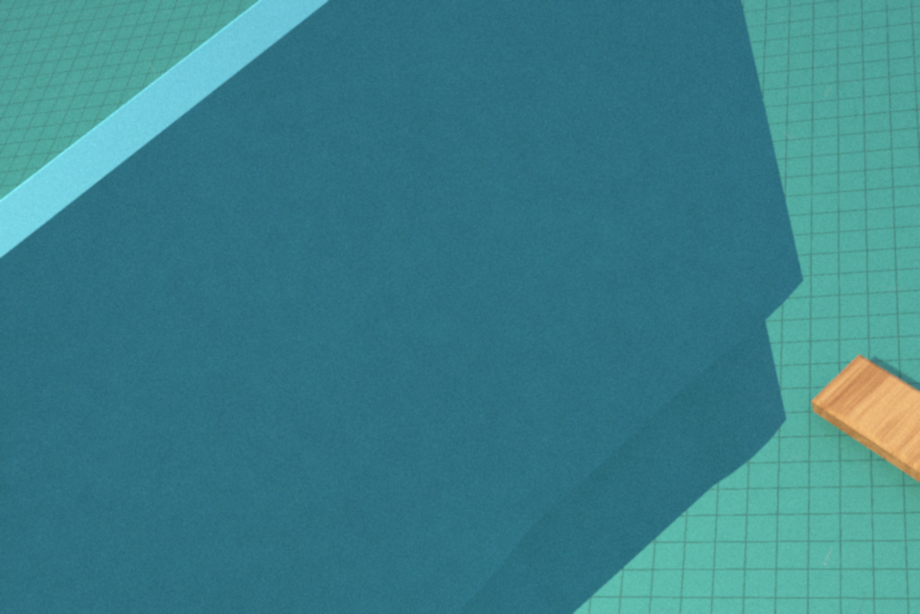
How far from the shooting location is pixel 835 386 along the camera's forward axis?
1.949ft

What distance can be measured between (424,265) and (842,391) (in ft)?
1.188

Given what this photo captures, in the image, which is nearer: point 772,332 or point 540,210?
point 540,210

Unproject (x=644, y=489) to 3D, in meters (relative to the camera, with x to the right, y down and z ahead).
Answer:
(0.051, 0.051, 0.399)

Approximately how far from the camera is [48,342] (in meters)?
0.227

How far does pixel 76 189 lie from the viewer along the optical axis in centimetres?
21.8

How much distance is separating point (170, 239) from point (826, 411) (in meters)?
0.412

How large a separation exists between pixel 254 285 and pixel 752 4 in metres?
0.579

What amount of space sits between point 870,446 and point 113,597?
1.284 ft

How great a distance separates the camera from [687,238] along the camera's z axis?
0.320 meters

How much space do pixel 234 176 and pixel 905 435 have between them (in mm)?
405

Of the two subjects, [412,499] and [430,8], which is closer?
[430,8]

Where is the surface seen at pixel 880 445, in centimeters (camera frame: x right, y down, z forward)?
(16.8, 5.5, 57.3)

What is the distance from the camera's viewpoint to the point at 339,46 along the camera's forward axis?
0.236m

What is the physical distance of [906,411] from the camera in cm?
57.7

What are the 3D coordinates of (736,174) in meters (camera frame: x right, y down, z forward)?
(0.061, -0.029, 0.319)

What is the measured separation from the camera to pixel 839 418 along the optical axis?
586 millimetres

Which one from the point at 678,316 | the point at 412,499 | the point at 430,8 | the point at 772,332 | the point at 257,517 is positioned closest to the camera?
the point at 430,8

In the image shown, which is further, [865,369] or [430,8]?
[865,369]

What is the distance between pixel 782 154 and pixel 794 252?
361 mm

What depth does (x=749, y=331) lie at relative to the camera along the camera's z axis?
352 millimetres

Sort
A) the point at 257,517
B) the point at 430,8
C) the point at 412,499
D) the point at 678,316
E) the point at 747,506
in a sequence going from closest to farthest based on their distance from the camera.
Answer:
the point at 430,8 → the point at 257,517 → the point at 412,499 → the point at 678,316 → the point at 747,506

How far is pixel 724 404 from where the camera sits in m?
0.399
